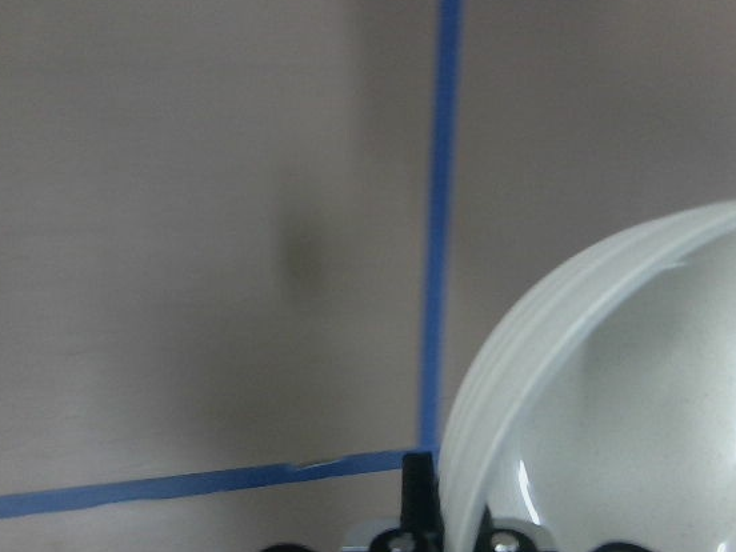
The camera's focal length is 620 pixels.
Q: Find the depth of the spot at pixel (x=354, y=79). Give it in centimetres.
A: 25.1 cm
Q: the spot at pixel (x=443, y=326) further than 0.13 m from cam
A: yes
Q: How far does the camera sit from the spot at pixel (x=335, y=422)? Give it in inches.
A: 11.0 in
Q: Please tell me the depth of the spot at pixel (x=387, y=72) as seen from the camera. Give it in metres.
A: 0.253 m
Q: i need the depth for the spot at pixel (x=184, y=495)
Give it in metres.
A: 0.272 m
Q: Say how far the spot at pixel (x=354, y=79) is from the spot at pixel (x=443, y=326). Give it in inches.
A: 4.5 in
